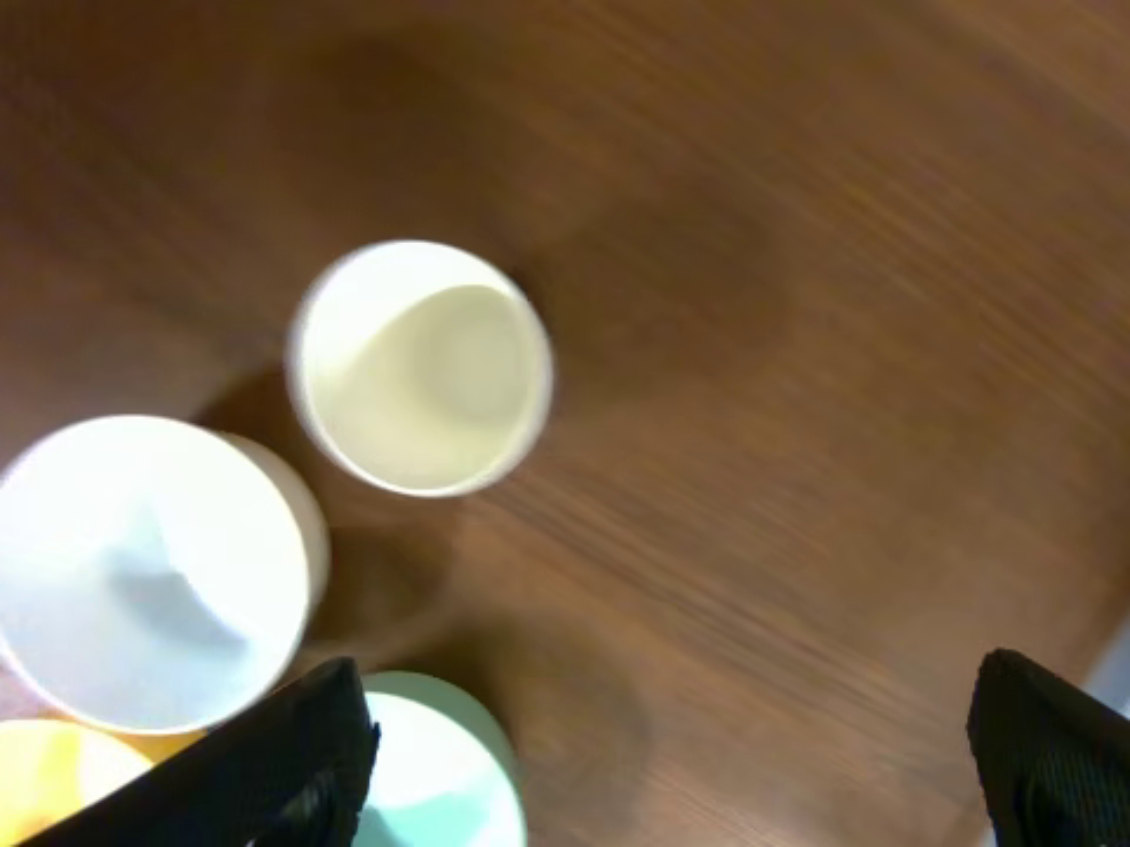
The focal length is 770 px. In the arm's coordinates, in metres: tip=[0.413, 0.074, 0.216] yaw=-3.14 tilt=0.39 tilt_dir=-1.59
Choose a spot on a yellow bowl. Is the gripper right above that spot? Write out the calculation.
Yellow bowl: at (22, 772)
Spot straight below the gripper: (672, 469)
Gap right in the image ≈ -0.275 m
Gap up in the image ≈ -0.134 m
Image right, in the arm's axes = (cos(yaw), sin(yaw)) = (cos(-3.14), sin(-3.14)) = (-1.000, -0.002)
Image up, in the arm's axes = (-sin(yaw), cos(yaw)) = (0.002, -1.000)
Move = gap right * image right + gap up * image up = -0.275 * (-1.000, -0.002) + (-0.134) * (0.002, -1.000) = (0.275, 0.135) m
Goal = tip + move = (0.413, 0.074) + (0.275, 0.135) = (0.688, 0.209) m
Length of the move = sqrt(0.275^2 + 0.135^2) = 0.306 m
Lined up (within 0.02 m)? 0.306 >= 0.02, so no
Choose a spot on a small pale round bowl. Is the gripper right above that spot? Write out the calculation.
Small pale round bowl: at (151, 532)
Spot straight below the gripper: (672, 469)
Gap right in the image ≈ -0.217 m
Gap up in the image ≈ -0.030 m
Image right, in the arm's axes = (cos(yaw), sin(yaw)) = (cos(-3.14), sin(-3.14)) = (-1.000, -0.002)
Image up, in the arm's axes = (-sin(yaw), cos(yaw)) = (0.002, -1.000)
Move = gap right * image right + gap up * image up = -0.217 * (-1.000, -0.002) + (-0.030) * (0.002, -1.000) = (0.217, 0.030) m
Goal = tip + move = (0.413, 0.074) + (0.217, 0.030) = (0.630, 0.104) m
Length of the move = sqrt(0.217^2 + 0.030^2) = 0.219 m
Lined up (within 0.02 m)? 0.219 >= 0.02, so no
